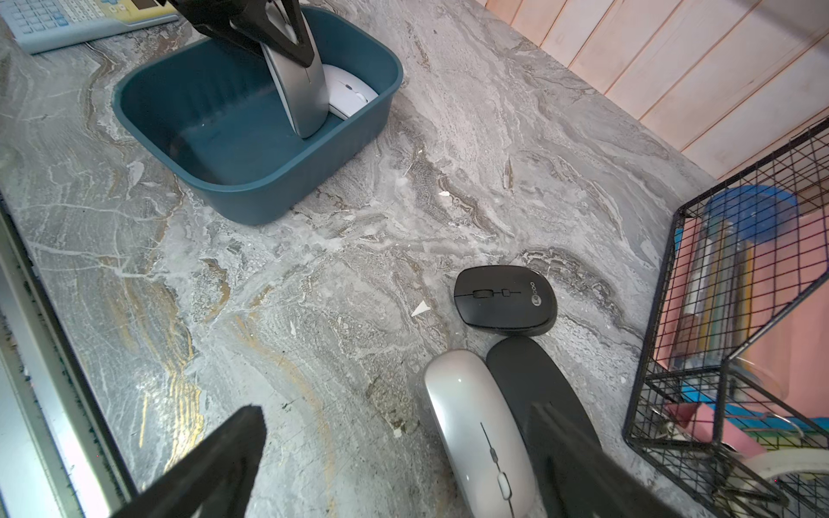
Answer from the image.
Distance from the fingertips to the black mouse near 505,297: 18.4 centimeters.
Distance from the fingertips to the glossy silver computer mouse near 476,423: 14.1 centimeters.
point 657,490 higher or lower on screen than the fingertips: Lower.
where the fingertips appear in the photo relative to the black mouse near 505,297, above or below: Below.
